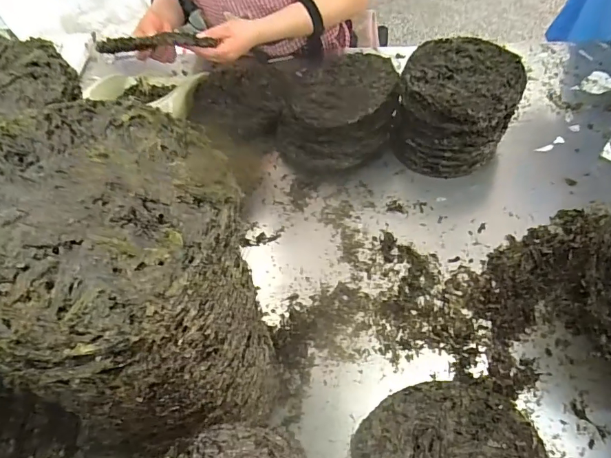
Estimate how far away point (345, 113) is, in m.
0.73
